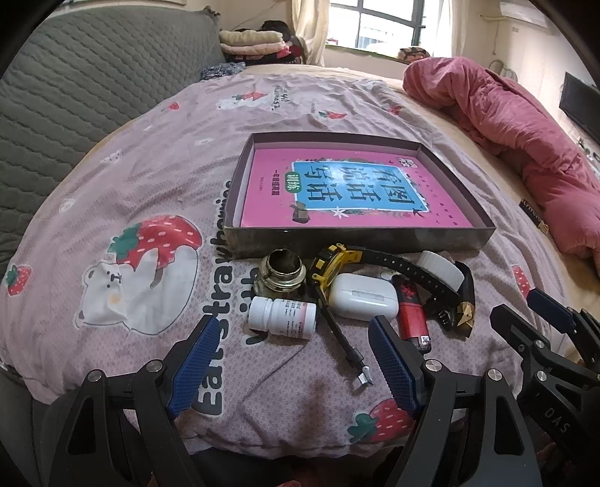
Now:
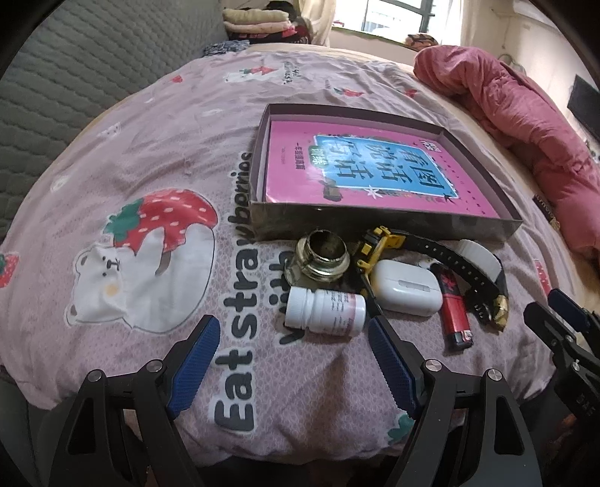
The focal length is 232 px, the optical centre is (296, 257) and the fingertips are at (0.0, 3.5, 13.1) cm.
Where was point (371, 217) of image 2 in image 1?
[333, 236]
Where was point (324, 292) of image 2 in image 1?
[281, 300]
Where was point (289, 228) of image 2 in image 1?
[257, 248]
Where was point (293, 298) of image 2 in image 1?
[254, 305]
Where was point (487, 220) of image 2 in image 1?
[457, 230]
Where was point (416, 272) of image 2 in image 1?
[372, 283]
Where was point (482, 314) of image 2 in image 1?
[445, 320]
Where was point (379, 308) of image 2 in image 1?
[331, 314]
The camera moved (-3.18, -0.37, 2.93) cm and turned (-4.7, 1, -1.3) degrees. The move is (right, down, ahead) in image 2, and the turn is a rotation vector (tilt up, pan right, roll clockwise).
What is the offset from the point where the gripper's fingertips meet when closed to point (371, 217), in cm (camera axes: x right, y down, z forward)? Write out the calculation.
In image 1: (333, 236)
Lens distortion: too large to triangulate
Depth ≈ 16.4 cm
Right of the camera ≈ 5.6 cm
Down from the camera ≈ -3.0 cm
From the fingertips = (right, down, depth) - fingertips = (5.6, -3.0, 16.4) - (0.0, 3.5, 13.1) = (5.6, -6.5, 3.3) cm
Would the fingertips close on that exact spot? no
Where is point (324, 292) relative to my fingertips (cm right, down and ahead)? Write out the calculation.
In image 1: (281, 300)
Lens distortion: small
Without the rotation = (281, 300) rotated by (4.7, -1, 1.3) degrees = (276, 280)
Disparity in x = 276 - 324 = -48 px
Pixels from centre = 276 - 296 = -20 px
Depth = (focal length * move right - pixels from centre * move ahead) / disparity = (232 * (-3.18) - (-20) * 2.93) / (-48) = (-737.76 - (-58.6)) / (-48) = -679.16 / (-48) = 14.1 cm
Right of the camera = (x - centre x) * depth / focal length = (324 - 296) * 14.1 / 232 = 1.7 cm
Down from the camera = (y - centre y) * depth / focal length = (292 - 257) * 14.1 / 232 = 2.1 cm
From the fingertips = (right, down, depth) - fingertips = (1.7, 2.1, 14.1) - (0.0, 3.5, 13.1) = (1.7, -1.4, 1.0) cm
Would the fingertips close on that exact spot? maybe
